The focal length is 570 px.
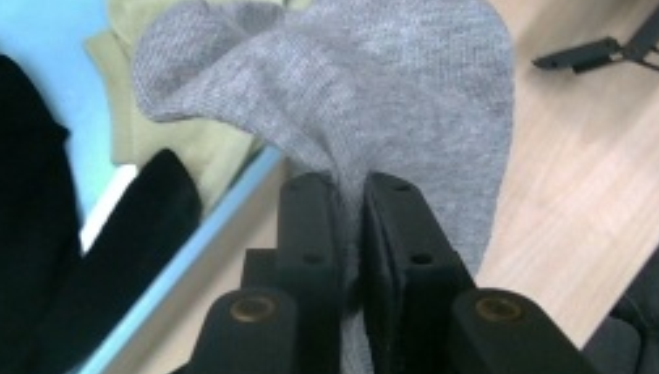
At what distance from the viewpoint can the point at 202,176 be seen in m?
0.284

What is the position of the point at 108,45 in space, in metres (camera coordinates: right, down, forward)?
(-0.115, -0.073, 0.286)

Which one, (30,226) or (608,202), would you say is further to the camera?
(608,202)

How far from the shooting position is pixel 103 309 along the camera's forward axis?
27.0cm

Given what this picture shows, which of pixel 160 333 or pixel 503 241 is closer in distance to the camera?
pixel 160 333

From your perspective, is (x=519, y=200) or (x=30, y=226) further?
(x=519, y=200)

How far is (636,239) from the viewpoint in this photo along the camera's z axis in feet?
1.101

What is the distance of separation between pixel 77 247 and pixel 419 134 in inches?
8.63

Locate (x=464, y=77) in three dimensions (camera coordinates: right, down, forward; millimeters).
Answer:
(34, -28, 145)

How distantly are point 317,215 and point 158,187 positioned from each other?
0.203 meters

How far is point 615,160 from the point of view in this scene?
1.097 feet

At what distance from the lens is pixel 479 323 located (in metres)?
0.068

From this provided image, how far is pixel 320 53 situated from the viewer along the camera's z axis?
12.5 centimetres

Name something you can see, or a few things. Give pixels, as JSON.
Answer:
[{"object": "olive sock", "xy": [181, 14]}]

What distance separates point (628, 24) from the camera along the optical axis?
0.336m

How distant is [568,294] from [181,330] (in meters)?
0.217

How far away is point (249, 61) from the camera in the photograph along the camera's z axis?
0.120 metres

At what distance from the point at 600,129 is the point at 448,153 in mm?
231
